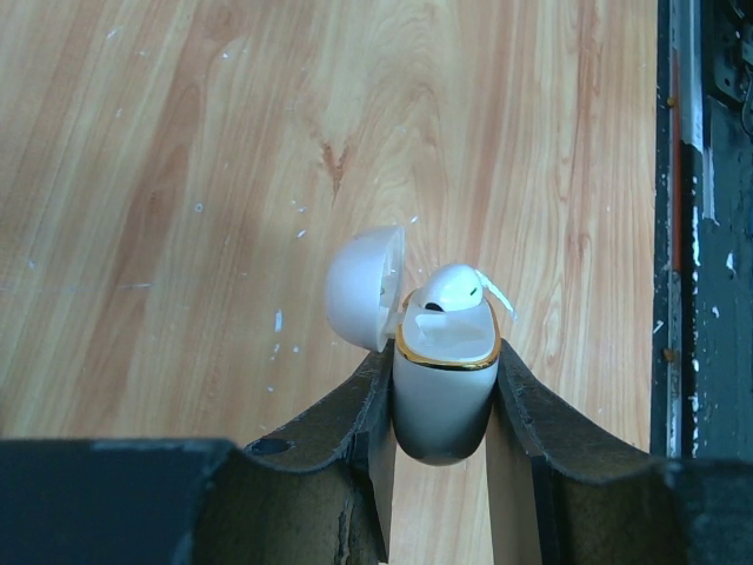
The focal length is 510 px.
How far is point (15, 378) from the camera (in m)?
0.163
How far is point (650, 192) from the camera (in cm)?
32.7
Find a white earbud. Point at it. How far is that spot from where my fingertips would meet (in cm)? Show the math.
Where the fingertips would meet: at (444, 347), depth ~ 14.9 cm
White earbud: at (452, 291), depth ~ 12.3 cm
Ahead = object depth - fingertip depth = 12.3 - 14.9 = -2.6 cm
Right of the fingertips ~ 0.2 cm
Down from the fingertips ~ -1.6 cm
Straight-line distance = sqrt(ahead**2 + right**2 + down**2) = sqrt((-2.6)**2 + 0.2**2 + (-1.6)**2) = 3.1 cm
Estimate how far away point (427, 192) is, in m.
0.249
